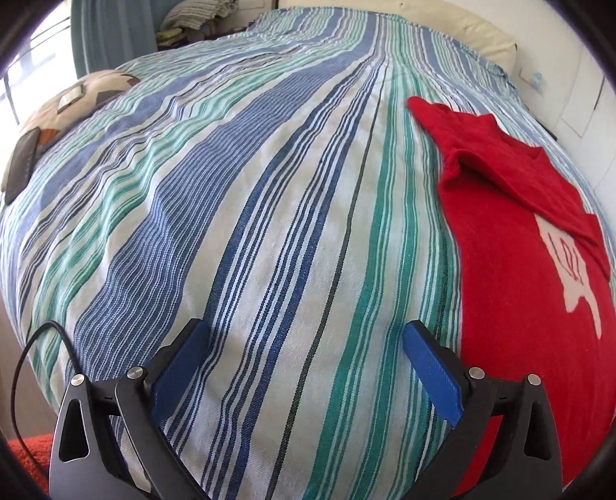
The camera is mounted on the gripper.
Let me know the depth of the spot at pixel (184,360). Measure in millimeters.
72 millimetres
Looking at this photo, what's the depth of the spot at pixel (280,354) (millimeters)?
87 millimetres
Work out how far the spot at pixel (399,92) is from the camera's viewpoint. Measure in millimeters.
265 millimetres
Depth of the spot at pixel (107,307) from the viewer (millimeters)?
88 millimetres
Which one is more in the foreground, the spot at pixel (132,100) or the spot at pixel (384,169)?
the spot at pixel (384,169)
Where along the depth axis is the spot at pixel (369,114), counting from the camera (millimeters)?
204 millimetres
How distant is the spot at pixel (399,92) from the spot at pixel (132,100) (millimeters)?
409 millimetres
